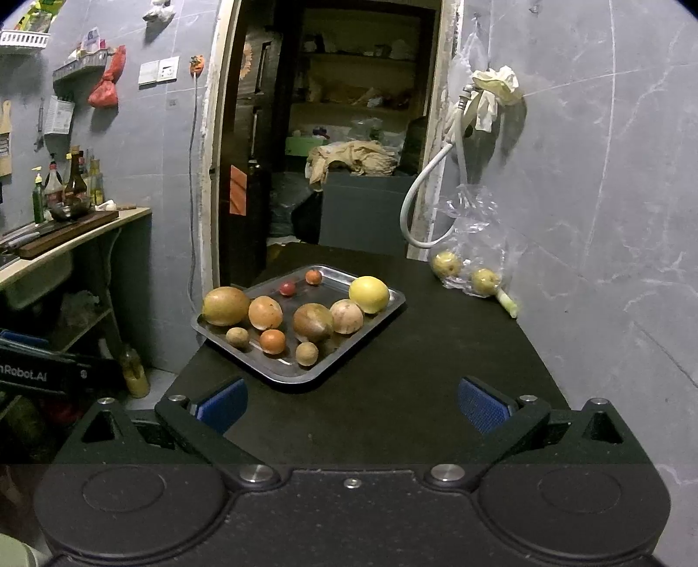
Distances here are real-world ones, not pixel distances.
distance from the spot at pixel (76, 334) to the spot at pixel (284, 196)?
=> 145.3 cm
distance from the spot at pixel (242, 129) to the spot at pixel (614, 170)?
=> 180.0 cm
distance from the spot at pixel (488, 260) to the spot at pixel (348, 35)?
=> 209.4 cm
What distance is the spot at pixel (242, 129) from the camera at?
=> 158.5 cm
please estimate depth for the spot at pixel (488, 260)
=> 60.9 cm
What distance is the spot at pixel (348, 35) from the camera at?
=> 170.6 cm
